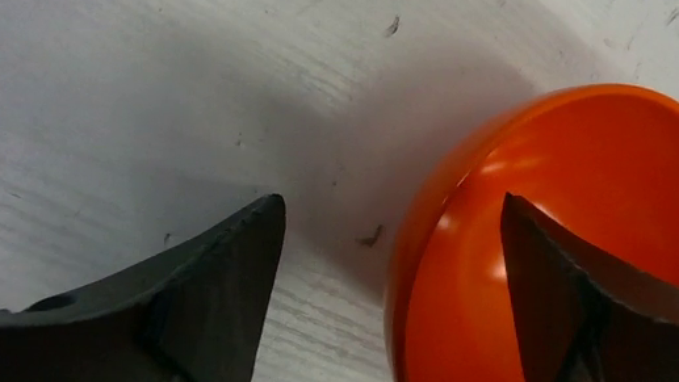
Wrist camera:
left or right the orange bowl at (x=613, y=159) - Right
